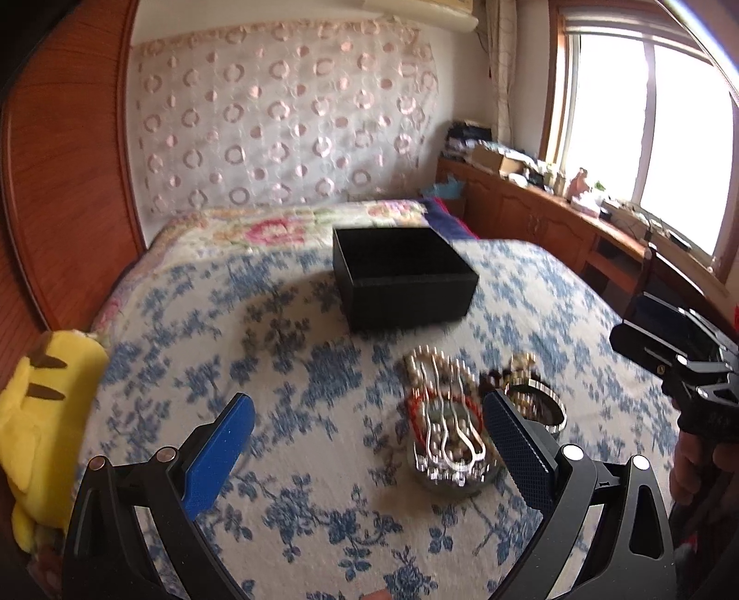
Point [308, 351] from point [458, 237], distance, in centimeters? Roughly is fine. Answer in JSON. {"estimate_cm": 113}
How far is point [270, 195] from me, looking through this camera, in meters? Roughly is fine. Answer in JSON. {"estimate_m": 1.90}
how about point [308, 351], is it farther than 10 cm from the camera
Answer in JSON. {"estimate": true}
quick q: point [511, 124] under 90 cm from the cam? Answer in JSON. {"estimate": false}
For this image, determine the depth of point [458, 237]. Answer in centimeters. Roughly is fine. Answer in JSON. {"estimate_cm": 121}
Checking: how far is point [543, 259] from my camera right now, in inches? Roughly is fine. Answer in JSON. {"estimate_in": 18}
